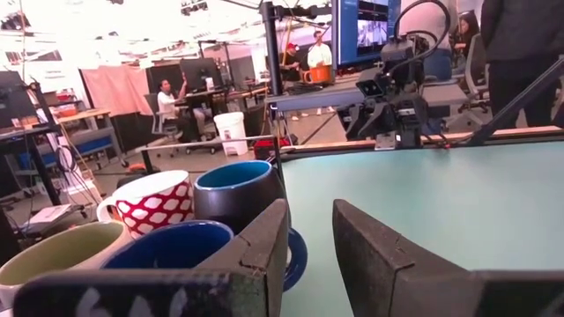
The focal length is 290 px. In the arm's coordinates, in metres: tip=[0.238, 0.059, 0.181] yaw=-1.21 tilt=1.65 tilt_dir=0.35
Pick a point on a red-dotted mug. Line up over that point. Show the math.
Red-dotted mug: pixel (154, 198)
Spot straight below the gripper: below the picture
Offset right in the picture ≈ -0.155 m
Offset up in the picture ≈ 0.175 m
Picture right, in the arm's axes = (cos(yaw), sin(yaw)) = (cos(-1.21), sin(-1.21)) = (0.353, -0.936)
Picture up, in the arm's axes = (-sin(yaw), cos(yaw)) = (0.936, 0.353)
Move = offset right * picture right + offset up * picture up = -0.155 * (0.353, -0.936) + 0.175 * (0.936, 0.353) = (0.109, 0.207) m
Target = tip + move = (0.238, 0.059) + (0.109, 0.207) = (0.347, 0.266) m
Length of the move = sqrt(0.109^2 + 0.207^2) = 0.234 m
Already lined up (within 0.02 m)? 0.234 >= 0.02, so no
